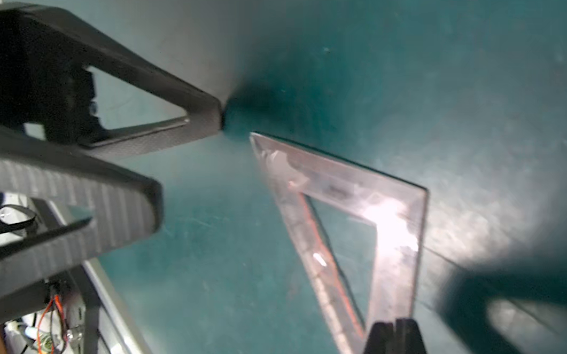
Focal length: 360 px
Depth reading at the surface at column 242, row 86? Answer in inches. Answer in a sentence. The camera is 7 inches from the surface at column 242, row 86.
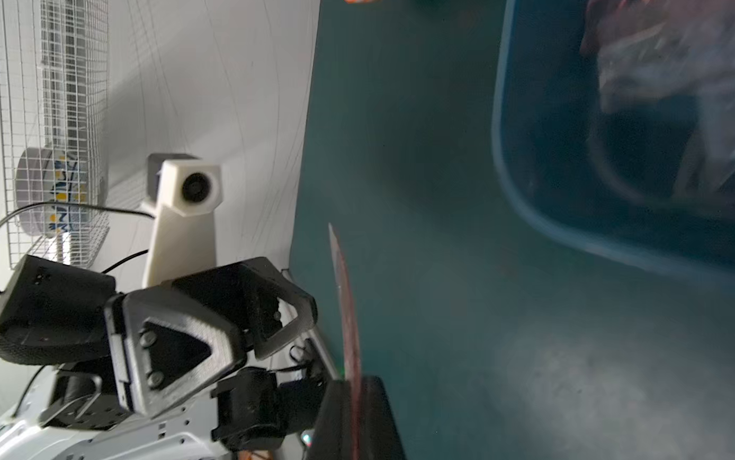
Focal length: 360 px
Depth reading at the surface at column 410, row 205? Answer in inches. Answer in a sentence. The camera is 14 inches from the surface at column 410, row 205.
